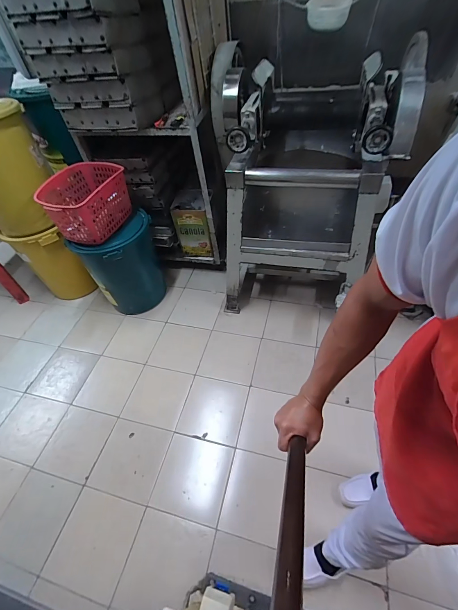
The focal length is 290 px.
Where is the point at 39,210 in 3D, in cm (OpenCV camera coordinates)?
(-99.9, -49.9, 155.2)

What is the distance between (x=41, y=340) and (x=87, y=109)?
1.320 m

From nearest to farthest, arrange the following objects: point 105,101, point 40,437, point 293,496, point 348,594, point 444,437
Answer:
point 293,496 → point 444,437 → point 348,594 → point 105,101 → point 40,437

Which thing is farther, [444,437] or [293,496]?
[444,437]

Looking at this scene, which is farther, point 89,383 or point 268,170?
point 89,383

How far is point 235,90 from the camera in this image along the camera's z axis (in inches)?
54.13

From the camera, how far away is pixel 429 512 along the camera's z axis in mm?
550

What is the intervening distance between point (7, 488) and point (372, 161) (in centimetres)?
204.1

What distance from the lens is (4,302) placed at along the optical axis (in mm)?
2036

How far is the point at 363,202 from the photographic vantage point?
116.1 cm

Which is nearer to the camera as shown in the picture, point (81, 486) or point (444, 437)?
point (444, 437)

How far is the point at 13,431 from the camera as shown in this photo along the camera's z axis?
144.6cm

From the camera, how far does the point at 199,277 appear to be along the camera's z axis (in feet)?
6.832

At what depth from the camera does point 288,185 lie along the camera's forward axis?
1.216 metres

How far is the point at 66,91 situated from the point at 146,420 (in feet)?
4.966

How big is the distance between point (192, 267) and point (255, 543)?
5.160 feet

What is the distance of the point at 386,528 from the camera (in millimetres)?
659

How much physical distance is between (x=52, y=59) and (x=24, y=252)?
3.166 ft

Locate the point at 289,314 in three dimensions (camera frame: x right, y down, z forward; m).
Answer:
(0.368, 0.058, 1.775)

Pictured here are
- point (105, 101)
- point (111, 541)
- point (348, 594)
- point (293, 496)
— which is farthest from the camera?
point (105, 101)

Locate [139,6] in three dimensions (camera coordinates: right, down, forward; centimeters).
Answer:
(-36.7, -121.9, 119.9)

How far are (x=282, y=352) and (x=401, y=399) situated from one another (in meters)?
1.014

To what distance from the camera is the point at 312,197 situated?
5.101 ft
